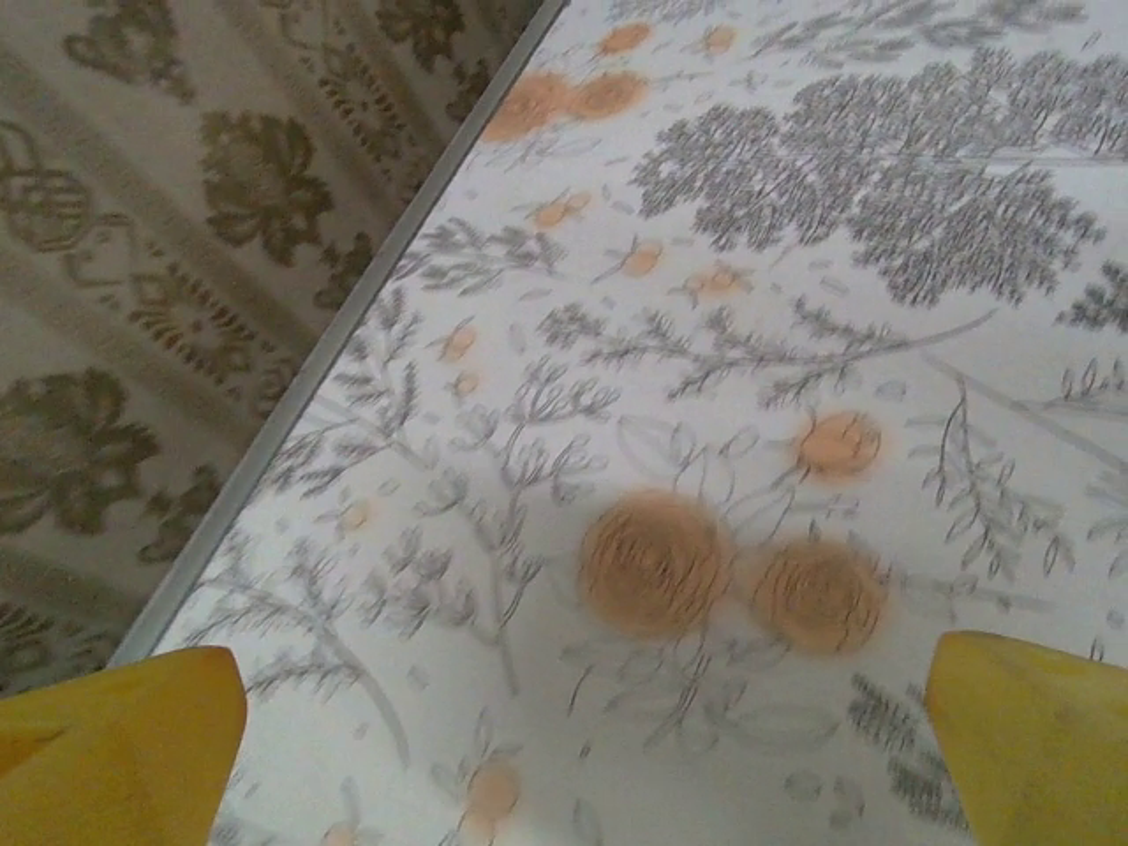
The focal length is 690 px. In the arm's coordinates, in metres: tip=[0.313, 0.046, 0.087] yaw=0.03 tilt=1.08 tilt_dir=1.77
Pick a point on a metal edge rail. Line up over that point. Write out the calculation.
Metal edge rail: pixel (166, 600)
Spot straight below the gripper: (682, 755)
Error right in the picture ≈ -0.205 m
Error up in the picture ≈ 0.072 m
Picture right, in the arm's axes = (cos(yaw), sin(yaw)) = (cos(0.03), sin(0.03)) = (1.000, 0.030)
Picture up, in the arm's axes = (-sin(yaw), cos(yaw)) = (-0.030, 1.000)
Move = error right × picture right + error up × picture up = -0.205 × (1.000, 0.030) + 0.072 × (-0.030, 1.000) = (-0.207, 0.066) m
New position = tip + move = (0.313, 0.046) + (-0.207, 0.066) = (0.106, 0.112) m
Length of the move = √((-0.207)² + 0.066²) = 0.217 m
Lined up before the move (within 0.02 m)? 0.217 ≥ 0.02, so no
